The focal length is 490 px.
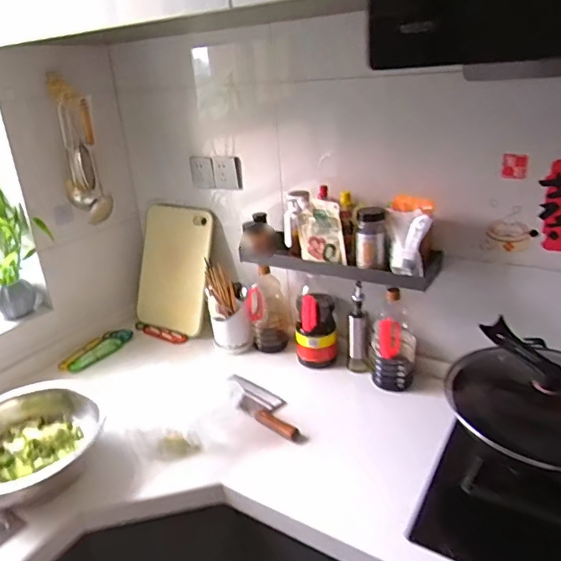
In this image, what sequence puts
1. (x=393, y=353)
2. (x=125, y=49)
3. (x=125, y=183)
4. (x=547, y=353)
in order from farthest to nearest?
(x=125, y=183) → (x=125, y=49) → (x=393, y=353) → (x=547, y=353)

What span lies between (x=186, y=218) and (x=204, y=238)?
0.278 ft

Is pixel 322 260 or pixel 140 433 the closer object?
pixel 140 433

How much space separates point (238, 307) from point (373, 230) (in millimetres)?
458

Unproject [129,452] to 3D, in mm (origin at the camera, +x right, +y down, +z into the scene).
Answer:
(-317, 361, 1039)

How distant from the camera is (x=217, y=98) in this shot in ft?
6.59

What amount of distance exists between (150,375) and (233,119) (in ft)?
4.03

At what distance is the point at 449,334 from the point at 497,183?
42.1 centimetres

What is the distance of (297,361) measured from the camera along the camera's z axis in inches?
52.56

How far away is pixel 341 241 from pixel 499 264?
1.137 feet

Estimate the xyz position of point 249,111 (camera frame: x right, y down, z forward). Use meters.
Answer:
(-0.135, -0.723, 2.076)

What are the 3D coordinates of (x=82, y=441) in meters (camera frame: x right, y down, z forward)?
(-0.432, 0.350, 1.078)

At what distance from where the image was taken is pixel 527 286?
108.5cm

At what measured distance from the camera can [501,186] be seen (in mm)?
1017

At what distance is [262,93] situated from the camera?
79.17 inches

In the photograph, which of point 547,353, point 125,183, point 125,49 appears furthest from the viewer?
point 125,183

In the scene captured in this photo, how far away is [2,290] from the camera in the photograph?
1.34m

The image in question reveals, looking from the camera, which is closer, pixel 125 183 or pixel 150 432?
pixel 150 432

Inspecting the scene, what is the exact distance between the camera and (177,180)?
183.7 centimetres

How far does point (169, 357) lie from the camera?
145.0 centimetres

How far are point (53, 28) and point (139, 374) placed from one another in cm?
97.4

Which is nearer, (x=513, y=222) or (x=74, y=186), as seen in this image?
(x=513, y=222)

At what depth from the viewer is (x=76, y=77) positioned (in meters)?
1.40
